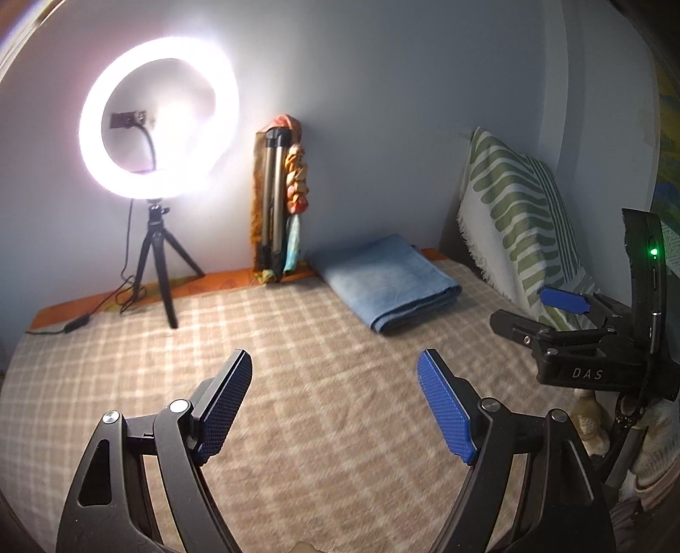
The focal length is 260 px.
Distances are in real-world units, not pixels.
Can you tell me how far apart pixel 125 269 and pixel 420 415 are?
0.515m

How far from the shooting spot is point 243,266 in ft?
1.714

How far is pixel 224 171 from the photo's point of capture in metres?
0.404

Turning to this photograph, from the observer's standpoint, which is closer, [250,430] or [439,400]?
[439,400]

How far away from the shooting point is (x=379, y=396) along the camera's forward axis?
0.999 ft

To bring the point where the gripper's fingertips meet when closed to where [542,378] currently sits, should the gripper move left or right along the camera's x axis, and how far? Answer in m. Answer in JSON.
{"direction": "right", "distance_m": 0.134}

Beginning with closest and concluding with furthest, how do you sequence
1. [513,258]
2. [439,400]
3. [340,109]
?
[439,400], [340,109], [513,258]

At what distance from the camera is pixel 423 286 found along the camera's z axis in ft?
1.536

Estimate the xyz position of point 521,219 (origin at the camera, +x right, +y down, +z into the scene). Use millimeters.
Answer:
(465, -157, 523)

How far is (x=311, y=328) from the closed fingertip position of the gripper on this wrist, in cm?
27.2

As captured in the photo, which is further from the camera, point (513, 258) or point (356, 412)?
point (513, 258)

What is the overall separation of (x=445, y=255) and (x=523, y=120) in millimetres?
628

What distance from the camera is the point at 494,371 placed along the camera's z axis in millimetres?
348

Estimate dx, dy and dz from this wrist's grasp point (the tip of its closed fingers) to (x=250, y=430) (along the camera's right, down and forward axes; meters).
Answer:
(-0.093, 0.128, 0.112)

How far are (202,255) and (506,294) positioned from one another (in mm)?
715

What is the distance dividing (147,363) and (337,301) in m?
0.330

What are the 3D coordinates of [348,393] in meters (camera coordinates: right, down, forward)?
(0.016, 0.138, 0.304)

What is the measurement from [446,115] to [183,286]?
2.360 feet

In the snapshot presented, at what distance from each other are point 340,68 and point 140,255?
495mm

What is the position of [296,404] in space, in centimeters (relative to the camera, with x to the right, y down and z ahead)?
(-4.7, 14.4, 28.2)

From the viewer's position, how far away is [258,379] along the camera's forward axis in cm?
30.4

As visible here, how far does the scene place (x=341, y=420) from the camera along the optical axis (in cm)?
27.0

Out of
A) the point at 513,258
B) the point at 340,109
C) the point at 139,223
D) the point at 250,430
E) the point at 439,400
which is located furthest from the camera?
the point at 513,258

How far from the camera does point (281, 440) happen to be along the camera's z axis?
0.239 metres

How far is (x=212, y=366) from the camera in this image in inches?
11.97

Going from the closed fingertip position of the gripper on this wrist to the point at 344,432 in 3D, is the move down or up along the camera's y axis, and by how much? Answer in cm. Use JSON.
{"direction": "down", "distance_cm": 13.3}
